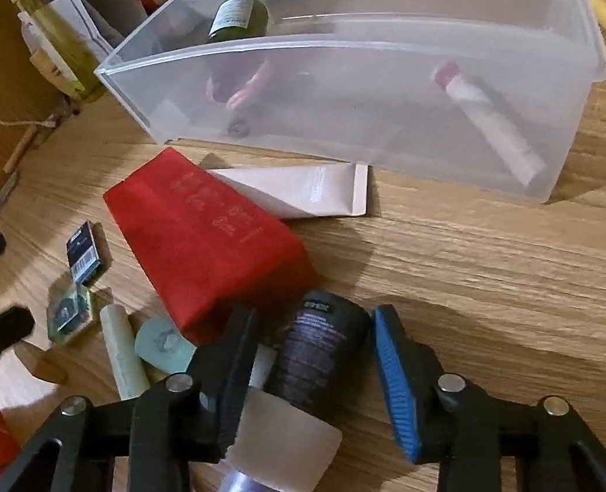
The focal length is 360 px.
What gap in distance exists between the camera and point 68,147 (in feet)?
1.080

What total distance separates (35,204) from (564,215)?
16.94 inches

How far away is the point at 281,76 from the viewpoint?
0.433 feet

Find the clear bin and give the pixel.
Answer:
(574,16)

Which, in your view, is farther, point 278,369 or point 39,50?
point 39,50

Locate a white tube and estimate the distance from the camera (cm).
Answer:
(492, 126), 10.6 cm

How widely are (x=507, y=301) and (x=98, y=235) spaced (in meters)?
0.245

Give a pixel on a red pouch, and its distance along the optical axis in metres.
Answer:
(208, 243), 0.140 metres

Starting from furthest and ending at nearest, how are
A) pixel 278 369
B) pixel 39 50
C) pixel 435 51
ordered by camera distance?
pixel 39 50 > pixel 278 369 > pixel 435 51

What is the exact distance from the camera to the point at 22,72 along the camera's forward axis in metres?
0.362

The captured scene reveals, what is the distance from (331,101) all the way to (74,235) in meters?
0.207

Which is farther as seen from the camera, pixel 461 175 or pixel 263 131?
pixel 263 131

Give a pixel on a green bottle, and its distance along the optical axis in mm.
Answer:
(240, 16), 204 mm

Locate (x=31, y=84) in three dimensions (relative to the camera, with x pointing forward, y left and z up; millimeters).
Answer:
(383, 411, 234)

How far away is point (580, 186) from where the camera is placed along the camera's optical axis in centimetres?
12.3

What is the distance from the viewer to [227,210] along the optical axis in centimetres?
15.1

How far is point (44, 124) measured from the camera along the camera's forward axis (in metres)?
0.365

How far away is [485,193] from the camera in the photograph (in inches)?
5.50

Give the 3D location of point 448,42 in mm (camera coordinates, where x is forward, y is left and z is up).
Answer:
(85, -42, 58)

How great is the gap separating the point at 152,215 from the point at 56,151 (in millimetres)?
299

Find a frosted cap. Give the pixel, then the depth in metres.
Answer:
[285,442], 0.089 metres

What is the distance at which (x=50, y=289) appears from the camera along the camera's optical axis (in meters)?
0.218

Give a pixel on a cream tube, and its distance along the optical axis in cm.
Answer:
(312, 190), 16.5 cm
